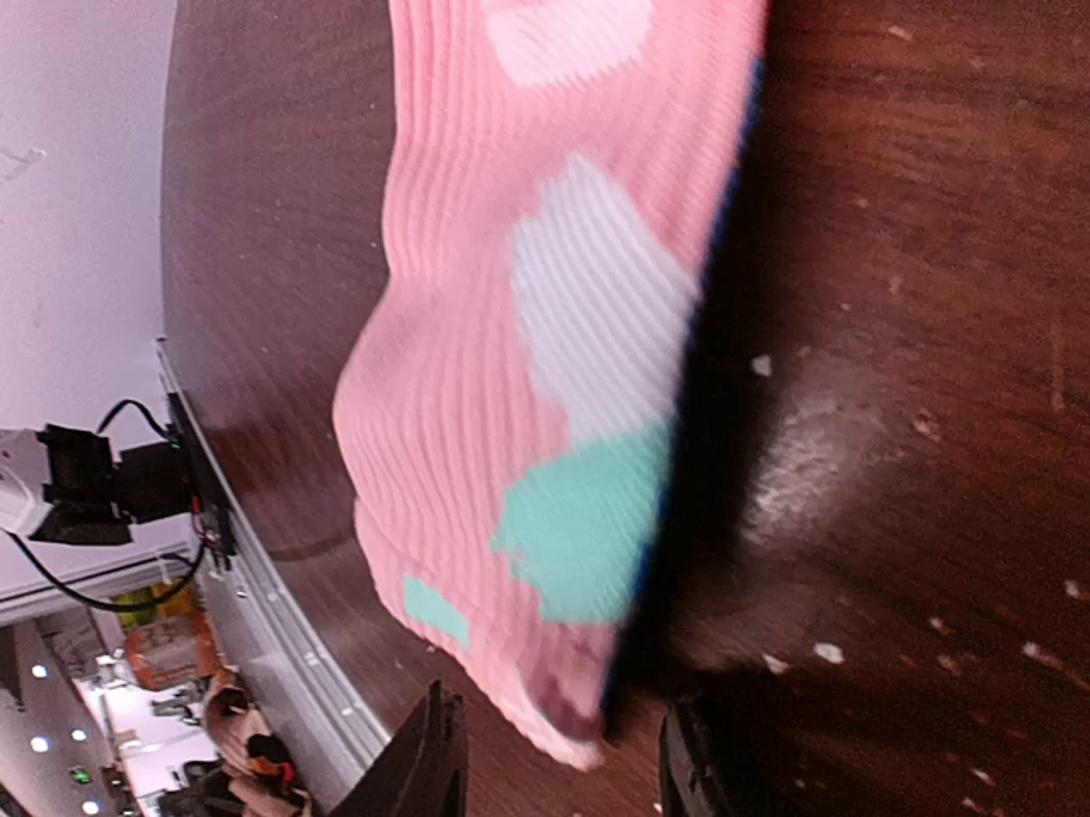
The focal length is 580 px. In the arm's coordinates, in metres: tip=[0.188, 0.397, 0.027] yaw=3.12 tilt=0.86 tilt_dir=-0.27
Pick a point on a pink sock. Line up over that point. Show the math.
Pink sock: at (569, 128)
Going straight down, the gripper lands at: (566, 711)
Offset right in the picture ≈ 0.000 m
Offset up in the picture ≈ 0.094 m
Picture right, in the arm's axes = (cos(yaw), sin(yaw)) = (cos(3.12), sin(3.12)) = (-1.000, 0.022)
Picture up, in the arm's axes = (-sin(yaw), cos(yaw)) = (-0.022, -1.000)
Move = offset right * picture right + offset up * picture up = 0.000 * (-1.000, 0.022) + 0.094 * (-0.022, -1.000) = (-0.002, -0.094) m
Target = tip + move = (0.188, 0.397) + (-0.002, -0.094) = (0.186, 0.303) m
Length of the move = sqrt((-0.002)^2 + (-0.094)^2) = 0.094 m
Lined up to begin with (within 0.02 m)? 0.094 >= 0.02, so no
